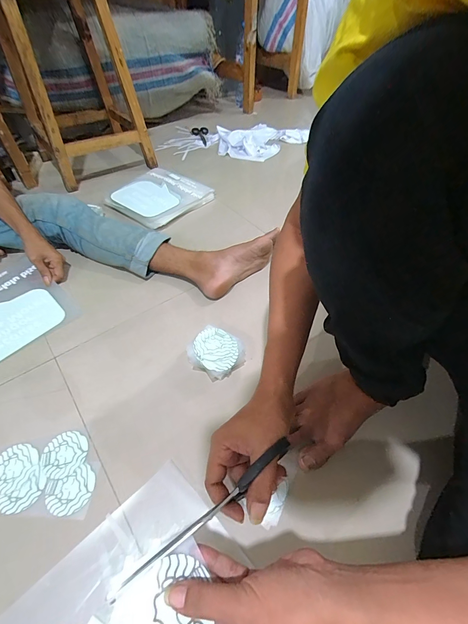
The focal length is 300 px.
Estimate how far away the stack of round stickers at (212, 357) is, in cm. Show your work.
Endpoints: (197, 334), (242, 364)
Physical size ≈ 10.4 cm
Size in pixels = sqrt((242 - 197)^2 + (364 - 334)^2) = 54 px
Distance = focal length * physical size / size in pixels = 300 * 10.4 / 54 = 57.8 cm
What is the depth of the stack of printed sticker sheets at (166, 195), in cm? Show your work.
Endpoints: (105, 202), (214, 192)
Physical size ≈ 34.6 cm
Size in pixels = sqrt((214 - 105)^2 + (202 - 192)^2) = 109 px
Distance = focal length * physical size / size in pixels = 300 * 34.6 / 109 = 95.2 cm
